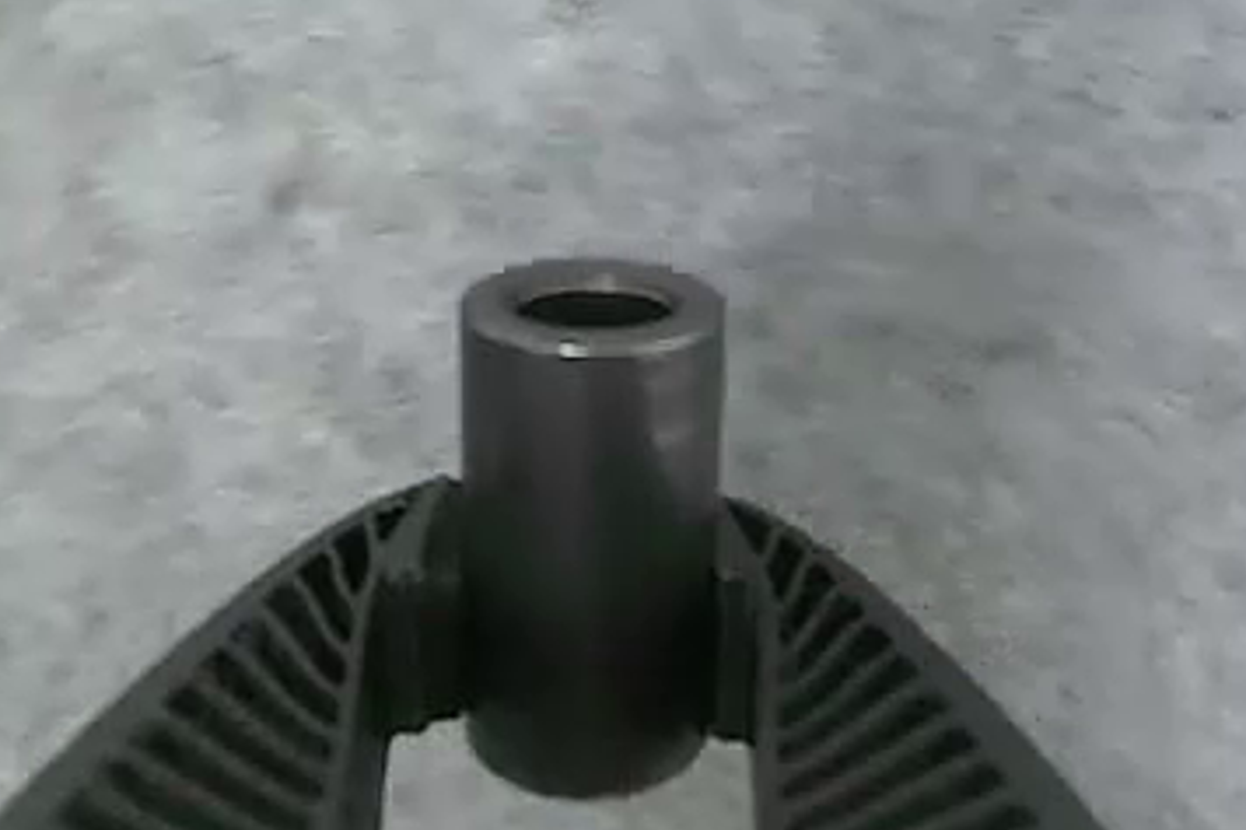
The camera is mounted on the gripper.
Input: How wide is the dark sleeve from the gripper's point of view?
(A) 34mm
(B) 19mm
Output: (B)
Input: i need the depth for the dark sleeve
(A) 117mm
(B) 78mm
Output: (A)
